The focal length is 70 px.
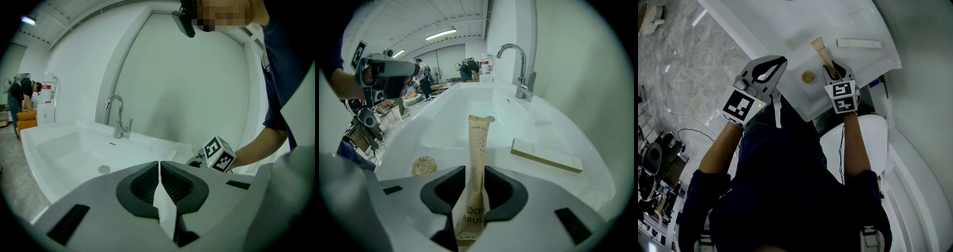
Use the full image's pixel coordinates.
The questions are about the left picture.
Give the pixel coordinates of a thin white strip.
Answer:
(165,208)

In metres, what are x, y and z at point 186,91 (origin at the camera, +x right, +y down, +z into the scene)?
(0.246, -0.290, 0.574)

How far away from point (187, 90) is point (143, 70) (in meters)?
0.420

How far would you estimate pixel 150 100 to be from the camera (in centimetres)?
60.2

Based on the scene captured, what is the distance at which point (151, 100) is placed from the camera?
0.601 meters

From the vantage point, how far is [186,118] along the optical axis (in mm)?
605

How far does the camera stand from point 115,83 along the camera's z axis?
592mm

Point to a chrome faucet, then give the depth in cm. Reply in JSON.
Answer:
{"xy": [118, 130], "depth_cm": 43.4}

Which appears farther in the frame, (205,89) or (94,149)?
(205,89)

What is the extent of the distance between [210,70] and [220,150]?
79.5 cm

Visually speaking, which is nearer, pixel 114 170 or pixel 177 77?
pixel 114 170

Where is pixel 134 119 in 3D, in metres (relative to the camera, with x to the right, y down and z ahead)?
(-0.201, -0.049, 0.631)

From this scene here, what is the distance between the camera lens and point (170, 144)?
1.664ft

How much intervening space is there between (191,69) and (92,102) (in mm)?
893

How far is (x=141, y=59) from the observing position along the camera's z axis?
1.810 ft

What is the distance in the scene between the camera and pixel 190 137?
62.4 cm

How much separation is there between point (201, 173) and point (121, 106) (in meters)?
0.453

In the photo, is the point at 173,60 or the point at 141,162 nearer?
the point at 141,162

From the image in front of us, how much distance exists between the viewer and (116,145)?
0.404m
